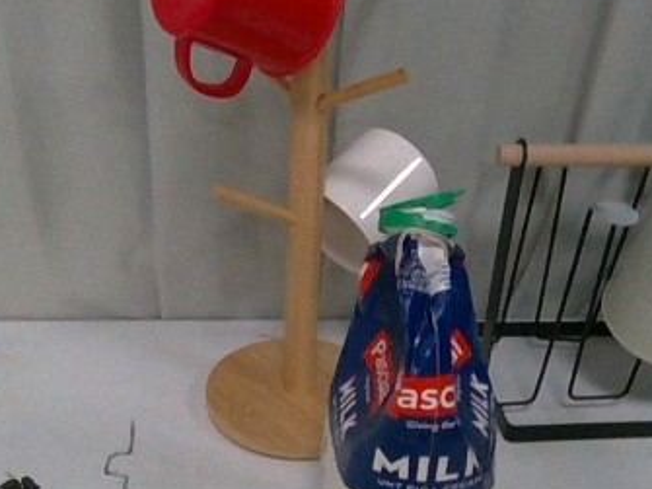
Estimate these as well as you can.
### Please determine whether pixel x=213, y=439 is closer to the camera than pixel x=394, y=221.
No

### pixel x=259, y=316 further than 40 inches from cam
No

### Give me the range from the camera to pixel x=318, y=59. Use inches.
16.4

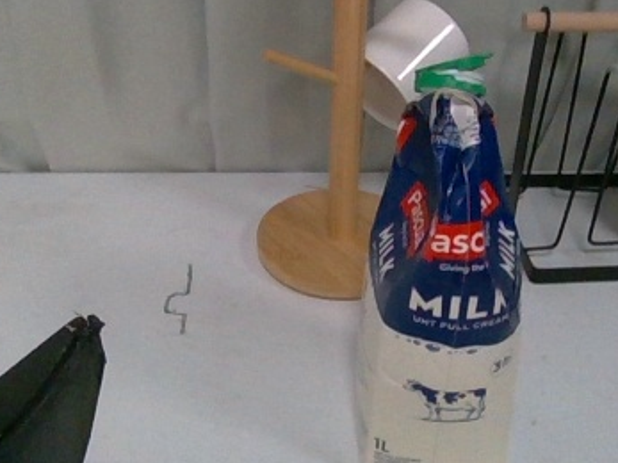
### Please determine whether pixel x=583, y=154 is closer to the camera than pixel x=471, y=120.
No

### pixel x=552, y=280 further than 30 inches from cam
No

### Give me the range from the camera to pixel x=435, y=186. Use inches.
11.0

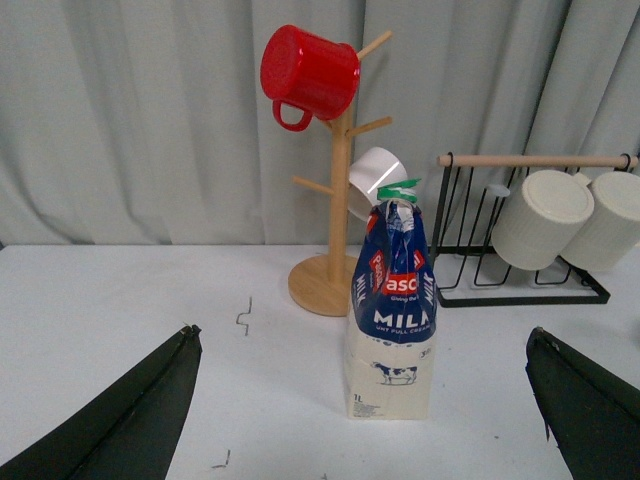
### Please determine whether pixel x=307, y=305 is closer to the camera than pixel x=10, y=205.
Yes

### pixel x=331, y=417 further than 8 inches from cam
Yes

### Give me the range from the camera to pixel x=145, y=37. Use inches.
17.0

